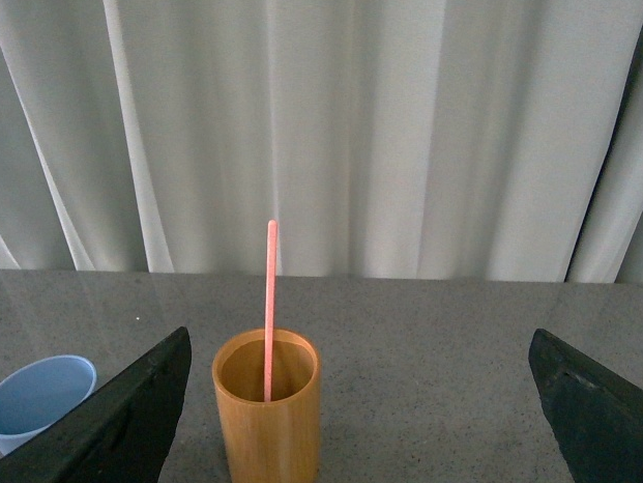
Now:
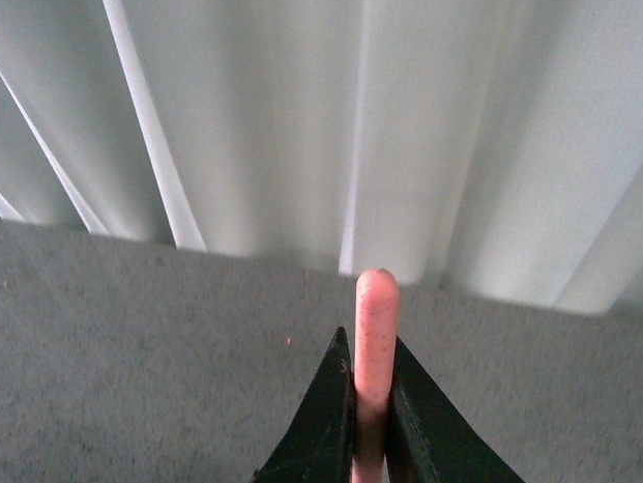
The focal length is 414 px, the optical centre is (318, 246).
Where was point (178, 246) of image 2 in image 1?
[151, 271]
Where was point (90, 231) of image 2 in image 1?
[78, 270]
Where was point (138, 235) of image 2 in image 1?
[118, 268]
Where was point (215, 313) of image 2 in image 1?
[186, 305]
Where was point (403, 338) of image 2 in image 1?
[320, 303]
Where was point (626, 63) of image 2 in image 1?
[404, 119]
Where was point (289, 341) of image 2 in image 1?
[242, 313]
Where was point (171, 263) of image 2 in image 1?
[147, 281]
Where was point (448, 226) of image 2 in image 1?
[341, 230]
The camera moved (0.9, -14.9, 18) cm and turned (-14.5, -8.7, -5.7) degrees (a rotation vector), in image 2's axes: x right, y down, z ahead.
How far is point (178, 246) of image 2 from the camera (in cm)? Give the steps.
In image 1: (151, 271)
Lens distortion: small
Without the rotation = (151, 271) rotated by (14.5, 8.7, 5.7) degrees = (221, 153)
Shift in y = 153 − 246 = -93 px
Pixels from centre = 153 − 246 = -93 px
Depth = (focal length × move down − pixels from centre × move ahead) ÷ shift = (414 × (-14.9) − (-93) × 18) ÷ (-93) = (-6168.6 − (-1674)) ÷ (-93) = -4494.6 ÷ (-93) = 48.3 cm
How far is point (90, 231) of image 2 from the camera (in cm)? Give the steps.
In image 1: (78, 270)
Lens distortion: small
Without the rotation = (78, 270) rotated by (14.5, 8.7, 5.7) degrees = (155, 146)
Shift in y = 146 − 231 = -85 px
Pixels from centre = 146 − 246 = -100 px
Depth = (focal length × move down − pixels from centre × move ahead) ÷ shift = (414 × (-14.9) − (-100) × 18) ÷ (-85) = (-6168.6 − (-1800)) ÷ (-85) = -4368.6 ÷ (-85) = 51.4 cm
